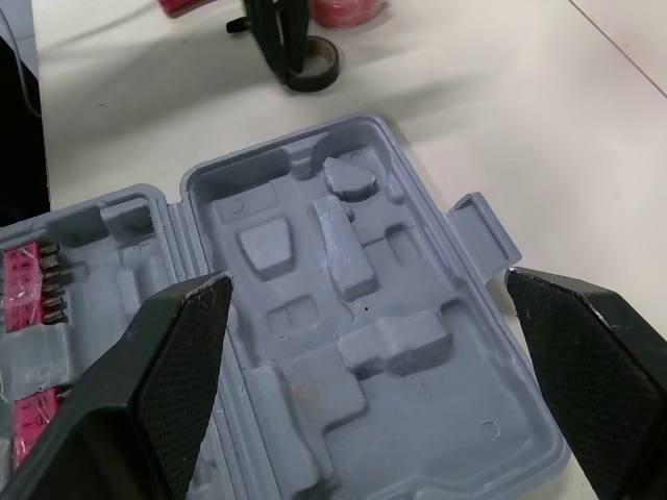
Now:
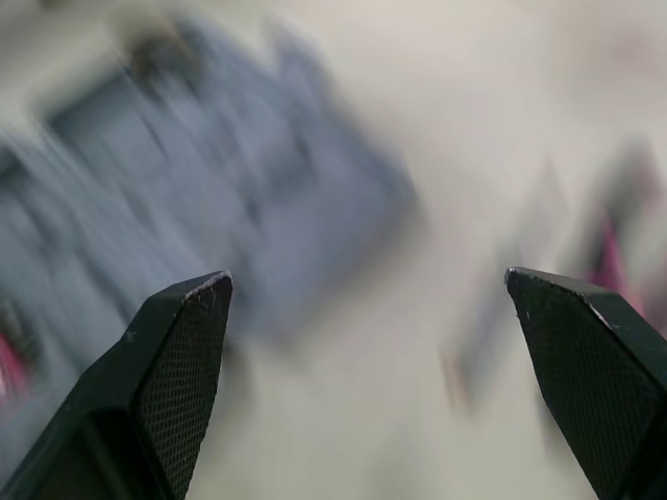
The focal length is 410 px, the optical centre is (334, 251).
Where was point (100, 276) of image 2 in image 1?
hidden
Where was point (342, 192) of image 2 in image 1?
[469, 422]
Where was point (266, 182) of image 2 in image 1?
[385, 365]
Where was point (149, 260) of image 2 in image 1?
[228, 415]
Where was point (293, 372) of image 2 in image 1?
out of view
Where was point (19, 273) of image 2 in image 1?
[98, 352]
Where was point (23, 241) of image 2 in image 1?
[116, 315]
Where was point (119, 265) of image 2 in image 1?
hidden
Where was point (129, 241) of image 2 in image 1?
hidden
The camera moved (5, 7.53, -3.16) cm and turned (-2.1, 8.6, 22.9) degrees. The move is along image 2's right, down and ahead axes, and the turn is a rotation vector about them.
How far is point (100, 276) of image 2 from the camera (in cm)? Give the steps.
In image 1: hidden, so can't triangulate
Depth by eye ≈ 19.9 cm
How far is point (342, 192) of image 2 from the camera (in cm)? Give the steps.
In image 1: (469, 422)
Lens distortion: small
Without the rotation = (469, 422) rotated by (2.1, -8.6, -22.9) degrees = (453, 347)
Parallax in y = 347 - 192 = 155 px
Pixels from centre = 347 - 251 = 96 px
Depth = (focal length × move down - pixels from centre × move ahead) / parallax = (410 × 7.53 - 96 × (-3.16)) / 155 = (3087.3 - (-303.36)) / 155 = 3390.66 / 155 = 21.9 cm
